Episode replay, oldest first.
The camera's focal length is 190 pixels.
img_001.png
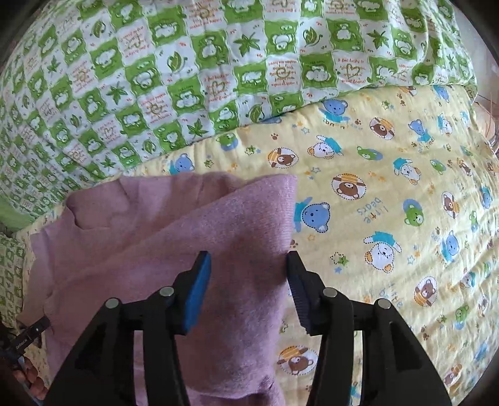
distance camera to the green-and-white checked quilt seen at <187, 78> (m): 0.17
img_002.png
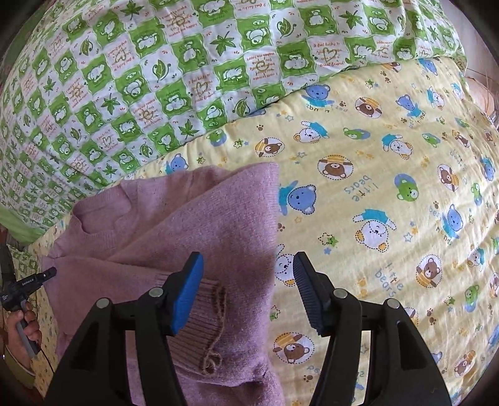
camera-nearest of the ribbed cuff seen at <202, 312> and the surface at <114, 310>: surface at <114, 310>
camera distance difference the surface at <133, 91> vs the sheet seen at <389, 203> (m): 0.05
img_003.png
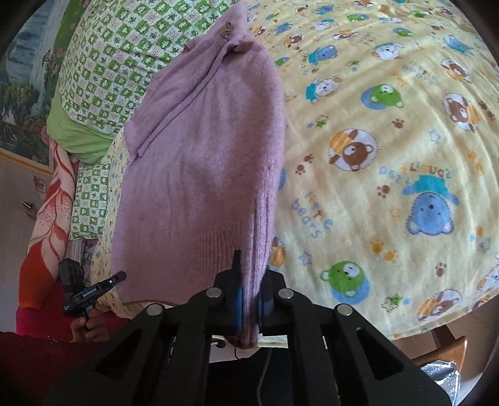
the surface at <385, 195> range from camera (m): 0.08
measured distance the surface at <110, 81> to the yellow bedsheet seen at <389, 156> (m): 0.74
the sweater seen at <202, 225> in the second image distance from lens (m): 0.15
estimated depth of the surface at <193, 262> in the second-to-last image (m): 0.10
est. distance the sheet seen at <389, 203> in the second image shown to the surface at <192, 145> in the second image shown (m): 0.23
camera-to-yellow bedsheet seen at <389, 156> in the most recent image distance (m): 0.08
